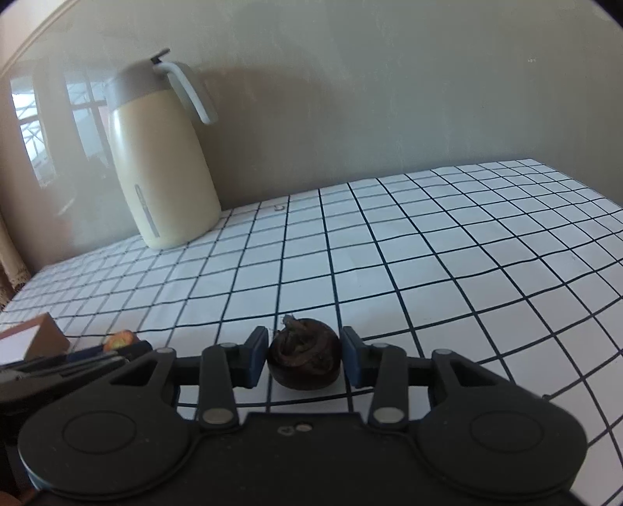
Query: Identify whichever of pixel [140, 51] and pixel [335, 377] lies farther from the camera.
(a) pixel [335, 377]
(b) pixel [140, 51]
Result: (b) pixel [140, 51]
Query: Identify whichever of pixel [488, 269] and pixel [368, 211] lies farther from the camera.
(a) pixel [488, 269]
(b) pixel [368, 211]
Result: (b) pixel [368, 211]
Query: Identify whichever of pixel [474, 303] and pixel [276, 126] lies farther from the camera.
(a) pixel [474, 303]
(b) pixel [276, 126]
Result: (b) pixel [276, 126]
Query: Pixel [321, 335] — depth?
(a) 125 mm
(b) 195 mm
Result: (a) 125 mm
